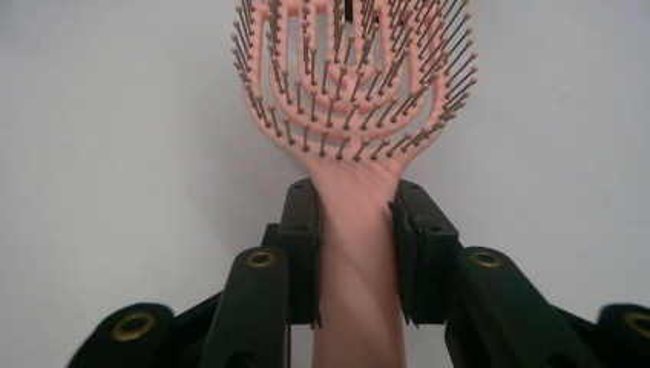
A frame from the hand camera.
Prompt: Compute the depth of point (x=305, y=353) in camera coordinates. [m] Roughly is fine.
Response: 0.11 m

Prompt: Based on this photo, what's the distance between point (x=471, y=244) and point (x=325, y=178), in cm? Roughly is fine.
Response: 10 cm

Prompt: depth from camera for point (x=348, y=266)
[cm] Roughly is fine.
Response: 8 cm

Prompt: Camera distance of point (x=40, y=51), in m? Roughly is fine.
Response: 0.18 m

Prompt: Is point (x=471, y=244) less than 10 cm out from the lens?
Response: nope

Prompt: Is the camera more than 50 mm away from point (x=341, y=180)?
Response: yep

